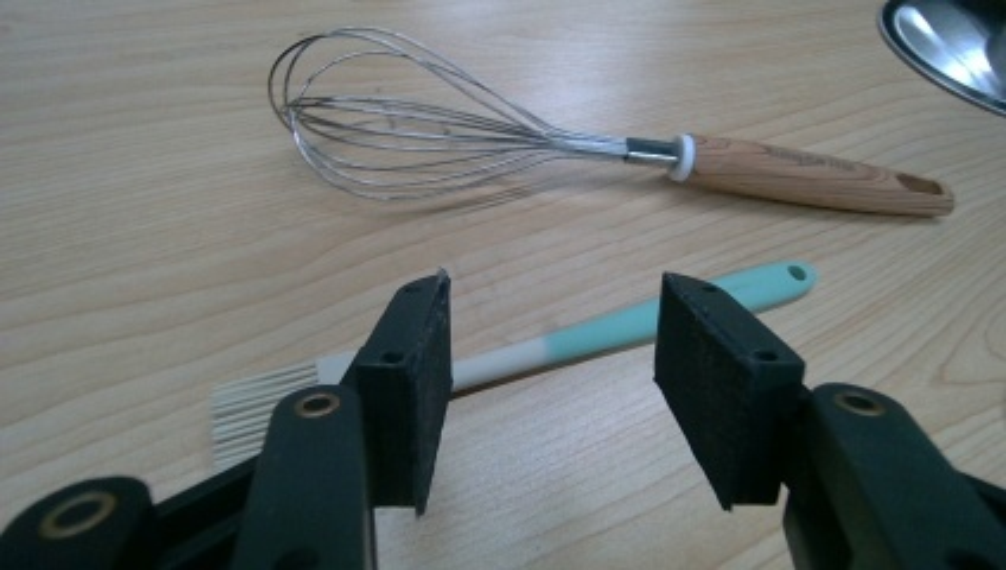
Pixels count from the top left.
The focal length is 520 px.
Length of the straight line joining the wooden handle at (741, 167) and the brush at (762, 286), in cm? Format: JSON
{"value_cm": 5}
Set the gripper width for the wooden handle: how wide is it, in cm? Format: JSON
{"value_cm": 2}
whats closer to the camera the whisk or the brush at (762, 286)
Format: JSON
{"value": "brush"}
